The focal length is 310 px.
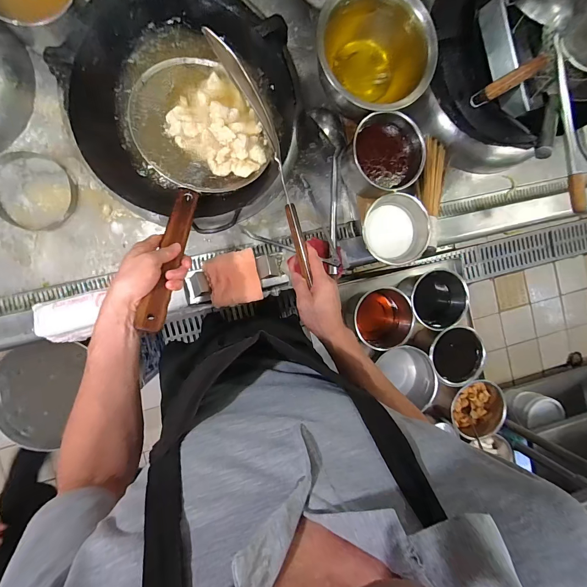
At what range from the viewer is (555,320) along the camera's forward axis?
1719mm

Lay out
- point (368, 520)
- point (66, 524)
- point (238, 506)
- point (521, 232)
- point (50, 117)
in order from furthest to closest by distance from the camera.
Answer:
1. point (521, 232)
2. point (50, 117)
3. point (66, 524)
4. point (238, 506)
5. point (368, 520)

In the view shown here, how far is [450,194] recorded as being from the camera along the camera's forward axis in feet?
2.96

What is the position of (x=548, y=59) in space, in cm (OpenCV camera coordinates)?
(57.8, -53.1, 70.1)

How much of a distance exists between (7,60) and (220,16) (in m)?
0.48

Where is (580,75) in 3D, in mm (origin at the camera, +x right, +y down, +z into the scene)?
(702, -535, 757)

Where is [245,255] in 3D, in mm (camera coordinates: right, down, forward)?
(-114, -91, 743)

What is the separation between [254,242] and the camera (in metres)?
0.83

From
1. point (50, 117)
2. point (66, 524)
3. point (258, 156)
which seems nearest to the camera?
point (66, 524)

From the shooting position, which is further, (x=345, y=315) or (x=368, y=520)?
(x=345, y=315)

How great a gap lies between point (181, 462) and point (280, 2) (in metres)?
1.04

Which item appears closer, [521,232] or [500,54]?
[500,54]

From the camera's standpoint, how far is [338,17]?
640mm

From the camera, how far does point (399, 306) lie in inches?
32.59

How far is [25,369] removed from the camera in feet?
2.77

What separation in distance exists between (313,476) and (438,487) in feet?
0.31

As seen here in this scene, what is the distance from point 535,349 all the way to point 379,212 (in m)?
1.55

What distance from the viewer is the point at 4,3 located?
2.087 feet

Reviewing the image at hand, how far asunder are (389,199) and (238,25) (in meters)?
0.50

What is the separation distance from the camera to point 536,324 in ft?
5.61

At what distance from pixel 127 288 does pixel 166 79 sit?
49.4 centimetres

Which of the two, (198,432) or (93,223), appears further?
(93,223)

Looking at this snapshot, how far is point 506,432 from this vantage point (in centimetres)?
122.0
